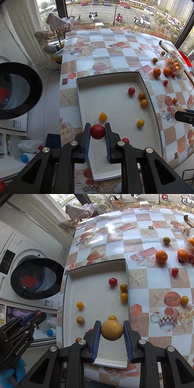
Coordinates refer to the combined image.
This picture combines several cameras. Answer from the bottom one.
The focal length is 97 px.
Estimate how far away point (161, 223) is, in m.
0.27
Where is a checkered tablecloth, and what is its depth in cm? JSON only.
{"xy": [145, 239], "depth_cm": 28.2}
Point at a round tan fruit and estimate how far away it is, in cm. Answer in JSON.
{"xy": [112, 330], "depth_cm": 10.5}
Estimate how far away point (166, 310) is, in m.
0.23
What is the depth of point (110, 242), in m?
0.33
